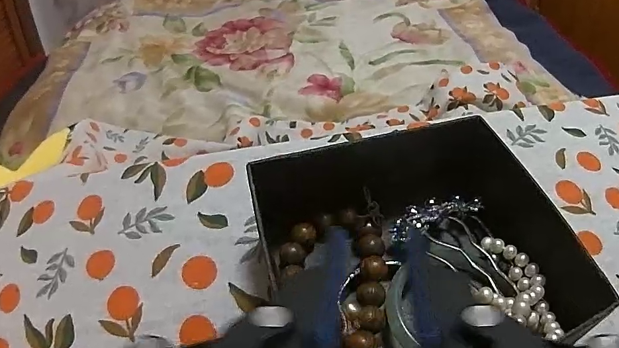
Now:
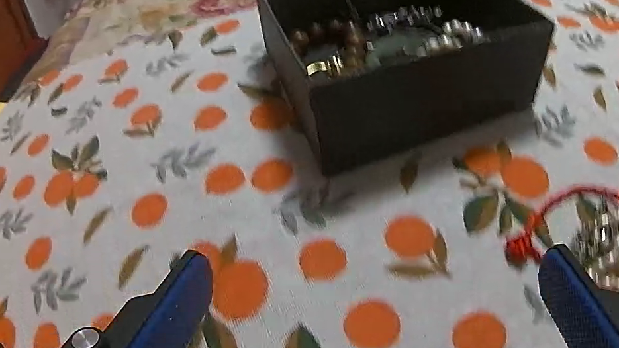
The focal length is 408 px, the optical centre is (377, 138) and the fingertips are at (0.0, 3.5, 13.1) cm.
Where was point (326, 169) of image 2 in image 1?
out of view
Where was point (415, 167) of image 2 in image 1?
out of view
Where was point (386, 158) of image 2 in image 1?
out of view
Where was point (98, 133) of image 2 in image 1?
[72, 312]
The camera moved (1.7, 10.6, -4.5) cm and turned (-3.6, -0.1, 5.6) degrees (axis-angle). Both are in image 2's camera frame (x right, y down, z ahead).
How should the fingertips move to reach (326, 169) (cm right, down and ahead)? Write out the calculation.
In image 1: out of view, so can't triangulate
Estimated depth: about 18.4 cm
Right of the camera = (x - centre x) * depth / focal length = (326 - 377) * 18.4 / 408 = -2.3 cm
Down from the camera = (y - centre y) * depth / focal length = (169 - 138) * 18.4 / 408 = 1.4 cm
Offset = (right, down, depth) - fingertips = (-2.3, 1.4, 18.4) - (0.0, 3.5, 13.1) = (-2.3, -2.1, 5.3) cm
Would closing now pinch that exact spot? no
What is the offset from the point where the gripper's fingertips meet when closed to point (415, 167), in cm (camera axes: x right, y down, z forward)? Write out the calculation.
In image 1: out of view, so can't triangulate
Estimated depth: about 19.4 cm
Right of the camera = (x - centre x) * depth / focal length = (415 - 377) * 19.4 / 408 = 1.8 cm
Down from the camera = (y - centre y) * depth / focal length = (167 - 138) * 19.4 / 408 = 1.4 cm
Offset = (right, down, depth) - fingertips = (1.8, 1.4, 19.4) - (0.0, 3.5, 13.1) = (1.8, -2.1, 6.3) cm
Would closing now pinch that exact spot? no
